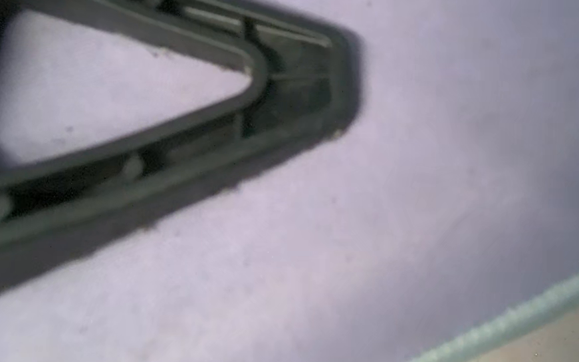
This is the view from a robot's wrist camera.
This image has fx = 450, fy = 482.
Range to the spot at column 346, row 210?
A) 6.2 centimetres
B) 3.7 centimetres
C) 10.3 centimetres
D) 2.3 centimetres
A

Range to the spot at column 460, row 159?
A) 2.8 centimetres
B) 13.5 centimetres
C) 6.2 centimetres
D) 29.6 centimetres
C

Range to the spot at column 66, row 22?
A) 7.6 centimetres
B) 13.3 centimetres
A

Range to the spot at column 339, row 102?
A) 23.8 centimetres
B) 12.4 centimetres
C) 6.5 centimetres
C

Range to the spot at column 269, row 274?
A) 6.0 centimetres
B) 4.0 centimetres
A

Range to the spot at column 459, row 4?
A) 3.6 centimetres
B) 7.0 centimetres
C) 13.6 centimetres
B

